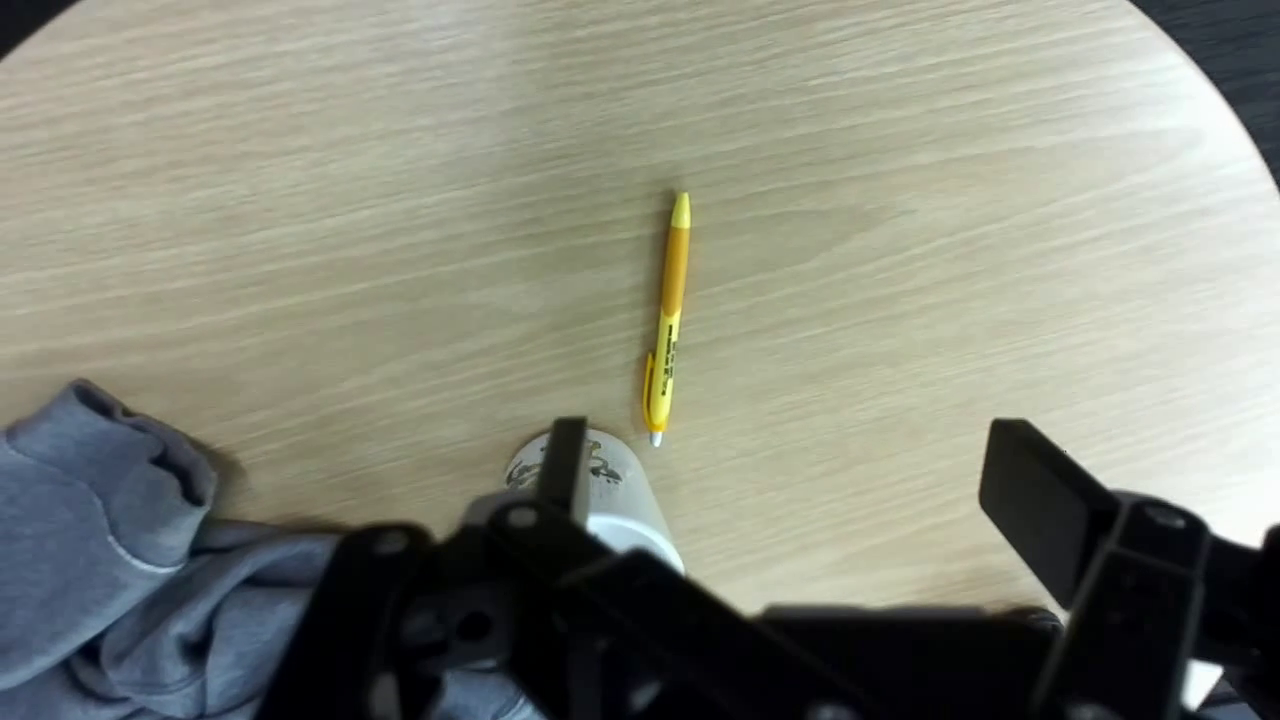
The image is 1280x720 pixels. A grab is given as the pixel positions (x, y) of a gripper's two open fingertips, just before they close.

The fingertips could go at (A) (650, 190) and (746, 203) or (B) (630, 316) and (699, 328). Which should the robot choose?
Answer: B

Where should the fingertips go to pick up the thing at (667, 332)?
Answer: [[634, 326], [696, 327]]

